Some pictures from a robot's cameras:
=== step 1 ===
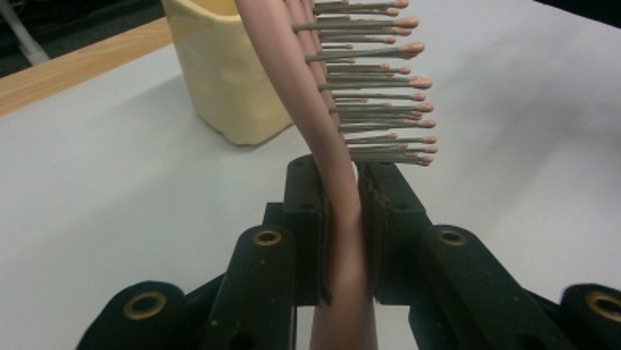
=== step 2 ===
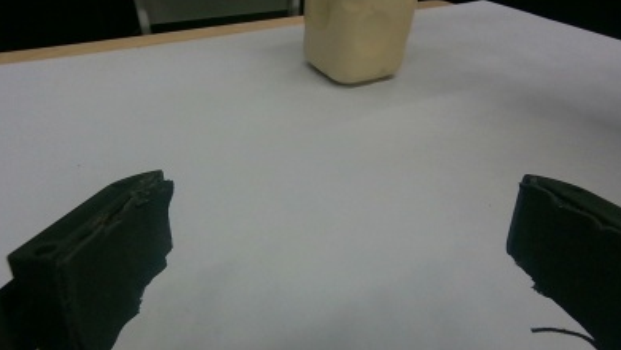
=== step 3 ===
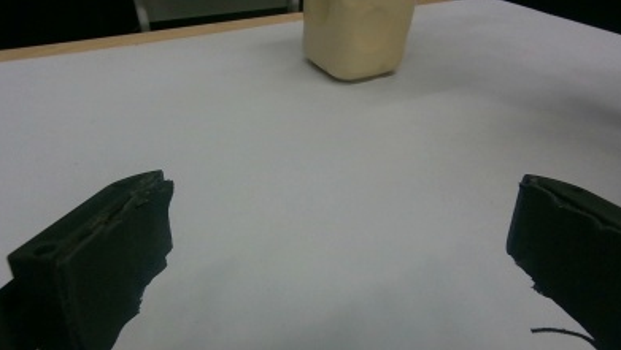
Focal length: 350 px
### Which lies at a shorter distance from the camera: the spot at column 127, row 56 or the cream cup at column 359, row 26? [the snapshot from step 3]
Between the cream cup at column 359, row 26 and the spot at column 127, row 56, the nearer to the camera turns out to be the cream cup at column 359, row 26.

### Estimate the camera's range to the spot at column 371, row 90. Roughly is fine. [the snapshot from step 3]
The depth of the spot at column 371, row 90 is 13 inches.

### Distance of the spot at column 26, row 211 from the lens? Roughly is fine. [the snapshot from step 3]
From the lens, the spot at column 26, row 211 is about 7 inches away.

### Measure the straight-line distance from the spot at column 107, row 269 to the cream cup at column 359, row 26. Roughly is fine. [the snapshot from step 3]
The segment joining the spot at column 107, row 269 and the cream cup at column 359, row 26 has a length of 11 inches.

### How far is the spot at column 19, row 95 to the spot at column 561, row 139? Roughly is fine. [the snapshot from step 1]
The segment joining the spot at column 19, row 95 and the spot at column 561, row 139 has a length of 20 inches.

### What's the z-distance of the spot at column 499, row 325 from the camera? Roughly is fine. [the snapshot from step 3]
Along the camera's viewing axis, the spot at column 499, row 325 is 6 inches out.

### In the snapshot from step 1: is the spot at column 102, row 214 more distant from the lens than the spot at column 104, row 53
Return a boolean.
false

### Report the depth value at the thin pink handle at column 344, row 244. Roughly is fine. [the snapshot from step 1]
The camera is separated from the thin pink handle at column 344, row 244 by 3 inches.

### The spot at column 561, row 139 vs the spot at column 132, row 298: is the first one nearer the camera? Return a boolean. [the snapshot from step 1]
false

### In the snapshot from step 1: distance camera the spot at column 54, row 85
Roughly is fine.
Along the camera's viewing axis, the spot at column 54, row 85 is 14 inches out.

